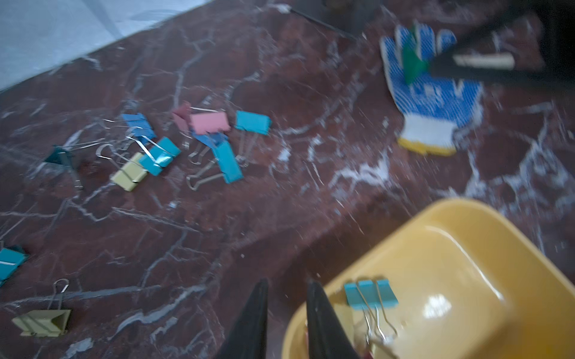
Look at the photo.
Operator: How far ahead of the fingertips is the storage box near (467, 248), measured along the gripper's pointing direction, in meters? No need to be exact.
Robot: 0.11m
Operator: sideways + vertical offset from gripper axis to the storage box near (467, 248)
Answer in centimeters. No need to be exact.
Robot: 21cm right and 9cm down
